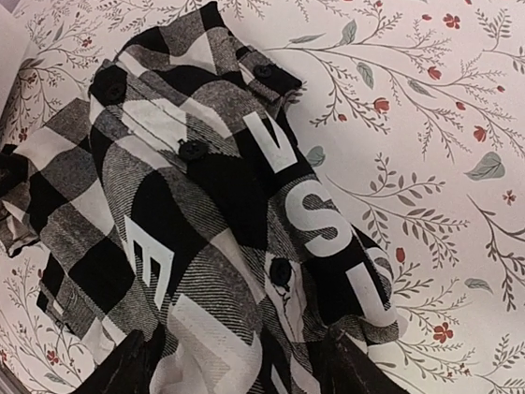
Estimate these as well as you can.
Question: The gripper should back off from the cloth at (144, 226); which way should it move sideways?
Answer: right

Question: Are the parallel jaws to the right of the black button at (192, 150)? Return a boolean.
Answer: true

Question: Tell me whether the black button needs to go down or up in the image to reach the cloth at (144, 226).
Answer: down

